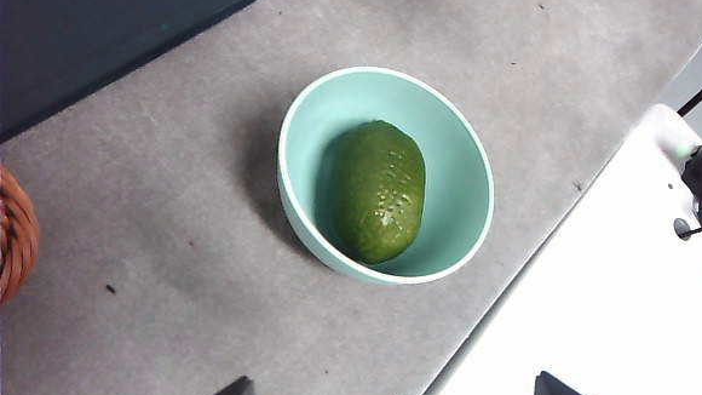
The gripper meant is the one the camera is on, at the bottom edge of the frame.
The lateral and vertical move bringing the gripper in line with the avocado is 1.0 centimetres to the left and 0.4 centimetres up.
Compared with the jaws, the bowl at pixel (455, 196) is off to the right.
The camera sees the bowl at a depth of 31.9 centimetres.
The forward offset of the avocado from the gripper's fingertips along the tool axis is 17.1 centimetres.
